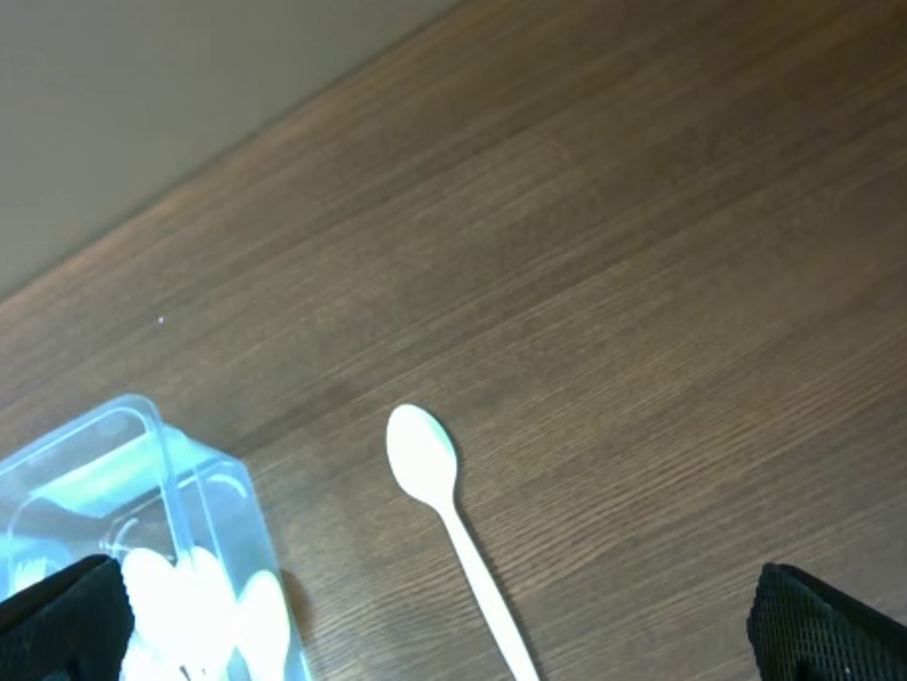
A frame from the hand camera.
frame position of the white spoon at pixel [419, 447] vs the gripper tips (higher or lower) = higher
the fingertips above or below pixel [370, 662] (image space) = above
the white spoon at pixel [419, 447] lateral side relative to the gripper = left
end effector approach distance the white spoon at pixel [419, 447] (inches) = 9.6
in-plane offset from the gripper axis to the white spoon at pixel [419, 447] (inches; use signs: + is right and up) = [-0.5, -5.2]
